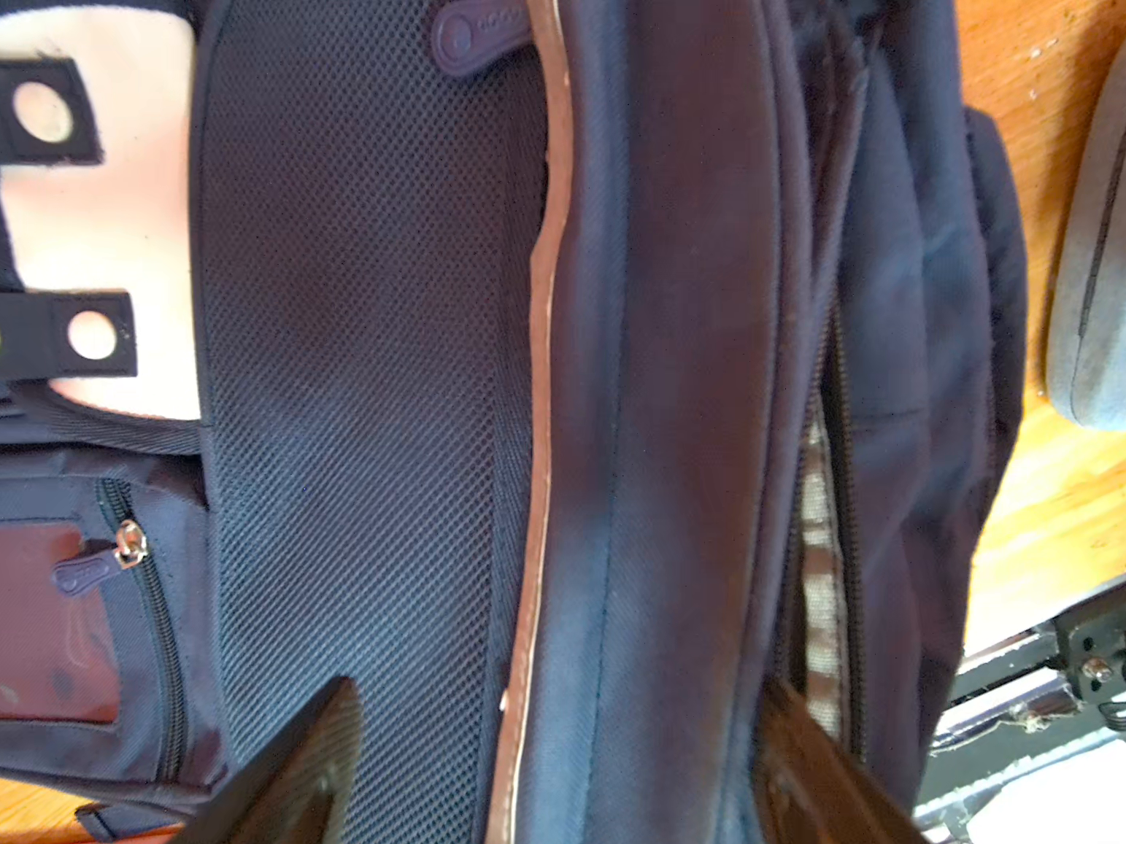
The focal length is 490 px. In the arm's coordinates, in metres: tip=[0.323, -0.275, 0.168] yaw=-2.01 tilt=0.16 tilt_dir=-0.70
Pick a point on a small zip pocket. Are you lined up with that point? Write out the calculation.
Small zip pocket: pixel (22, 597)
Going straight down, the gripper lands at: (541, 670)
Gap right in the picture ≈ -0.196 m
Gap up in the picture ≈ -0.040 m (measured parallel to the ground, though from here the point appears above the landing spot)
Picture right, in the arm's axes = (cos(yaw), sin(yaw)) = (cos(-2.01), sin(-2.01)) = (-0.425, -0.905)
Picture up, in the arm's axes = (-sin(yaw), cos(yaw)) = (0.905, -0.425)
Move = gap right × picture right + gap up × picture up = -0.196 × (-0.425, -0.905) + (-0.040) × (0.905, -0.425) = (0.047, 0.194) m
Target = tip + move = (0.323, -0.275) + (0.047, 0.194) = (0.370, -0.081) m
Length of the move = √(0.047² + 0.194²) = 0.200 m
Lined up (within 0.02 m)? 0.200 ≥ 0.02, so no
